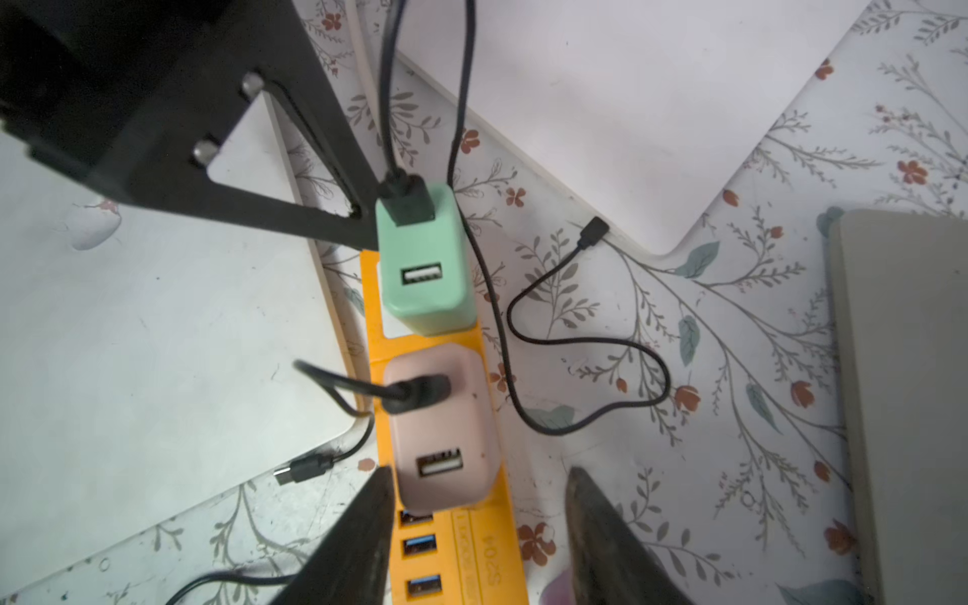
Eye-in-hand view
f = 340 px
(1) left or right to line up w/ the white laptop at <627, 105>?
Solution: right
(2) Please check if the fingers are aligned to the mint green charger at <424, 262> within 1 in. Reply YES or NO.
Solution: NO
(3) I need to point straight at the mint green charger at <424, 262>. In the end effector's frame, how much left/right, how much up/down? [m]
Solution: 0.018 m to the left, 0.051 m up
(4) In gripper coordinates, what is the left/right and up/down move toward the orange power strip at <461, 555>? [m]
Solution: 0.008 m to the left, 0.048 m down
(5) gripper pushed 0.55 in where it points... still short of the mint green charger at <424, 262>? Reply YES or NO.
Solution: YES
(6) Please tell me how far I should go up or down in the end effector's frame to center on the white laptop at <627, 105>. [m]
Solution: 0.093 m up
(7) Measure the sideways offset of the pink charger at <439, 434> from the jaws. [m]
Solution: 0.011 m to the left
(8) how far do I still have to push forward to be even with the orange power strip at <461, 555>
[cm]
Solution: 0.9 cm
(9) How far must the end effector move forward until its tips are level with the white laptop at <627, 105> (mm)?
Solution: 148 mm
